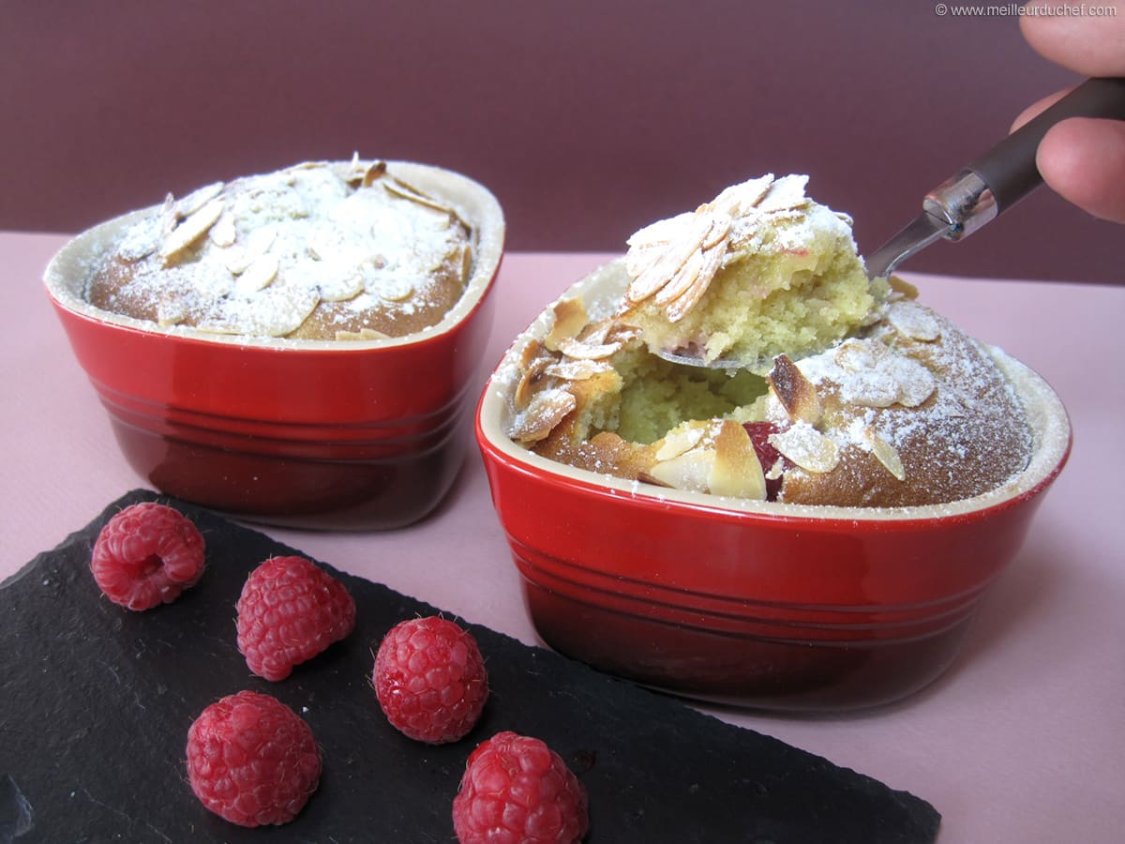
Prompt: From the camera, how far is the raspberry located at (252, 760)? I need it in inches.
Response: 9.0 in

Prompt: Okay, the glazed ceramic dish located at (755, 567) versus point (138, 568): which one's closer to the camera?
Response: the glazed ceramic dish located at (755, 567)

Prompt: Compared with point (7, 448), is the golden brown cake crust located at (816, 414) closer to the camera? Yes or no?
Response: yes

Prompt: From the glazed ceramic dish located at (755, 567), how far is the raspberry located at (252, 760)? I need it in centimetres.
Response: 8.7 cm

